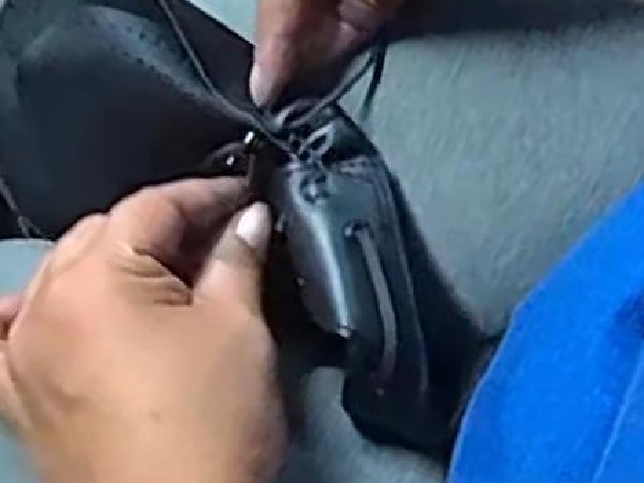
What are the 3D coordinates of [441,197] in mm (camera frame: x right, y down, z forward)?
(39, -14, 345)

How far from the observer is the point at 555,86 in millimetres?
341

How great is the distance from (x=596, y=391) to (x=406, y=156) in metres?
0.11

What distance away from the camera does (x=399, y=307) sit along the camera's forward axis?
1.063 ft

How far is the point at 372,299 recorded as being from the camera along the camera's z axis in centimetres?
31.9

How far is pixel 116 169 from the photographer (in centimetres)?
37.0

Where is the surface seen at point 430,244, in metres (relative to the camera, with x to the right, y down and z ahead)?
(0.036, 0.001, 0.352)

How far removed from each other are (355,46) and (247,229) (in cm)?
6.9

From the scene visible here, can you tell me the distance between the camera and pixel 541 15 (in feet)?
1.15

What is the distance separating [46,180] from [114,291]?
0.10m

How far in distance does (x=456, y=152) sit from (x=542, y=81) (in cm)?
3.6

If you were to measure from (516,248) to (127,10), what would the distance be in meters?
0.15

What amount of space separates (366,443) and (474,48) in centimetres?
13.2

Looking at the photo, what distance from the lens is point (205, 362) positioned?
0.29 m

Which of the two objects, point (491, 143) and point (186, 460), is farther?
point (491, 143)

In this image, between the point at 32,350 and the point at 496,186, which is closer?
the point at 32,350

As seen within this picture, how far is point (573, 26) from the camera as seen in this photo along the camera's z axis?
13.77 inches

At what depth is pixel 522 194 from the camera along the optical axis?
340 mm

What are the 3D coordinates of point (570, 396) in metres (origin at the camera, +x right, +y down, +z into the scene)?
(0.065, 0.041, 0.277)

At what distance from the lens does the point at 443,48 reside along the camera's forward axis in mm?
347
